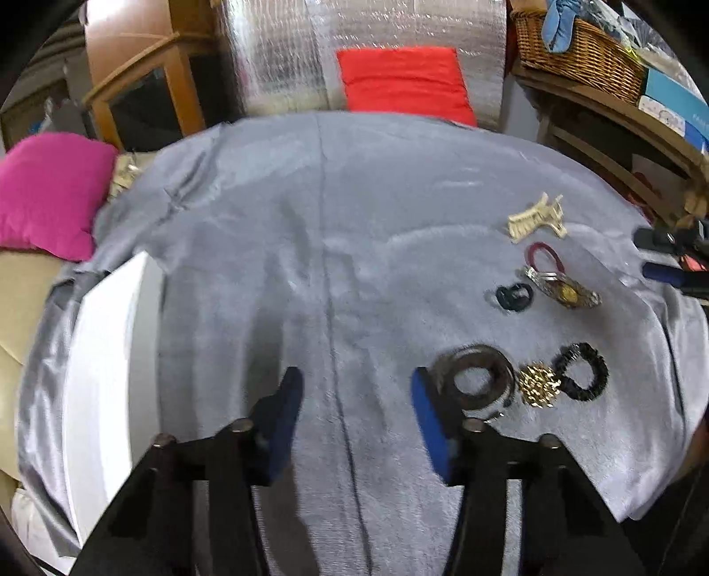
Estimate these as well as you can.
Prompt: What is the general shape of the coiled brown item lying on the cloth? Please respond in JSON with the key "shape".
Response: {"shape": "circular"}

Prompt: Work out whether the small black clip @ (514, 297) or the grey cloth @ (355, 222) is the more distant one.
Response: The grey cloth sits farther back.

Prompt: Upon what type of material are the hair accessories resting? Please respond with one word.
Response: Cloth

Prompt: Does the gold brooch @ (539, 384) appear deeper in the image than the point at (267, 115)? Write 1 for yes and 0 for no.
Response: 0

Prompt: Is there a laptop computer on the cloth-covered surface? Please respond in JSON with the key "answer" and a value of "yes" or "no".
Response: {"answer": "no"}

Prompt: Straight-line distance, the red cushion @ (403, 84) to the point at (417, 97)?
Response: It's about 6.3 centimetres.

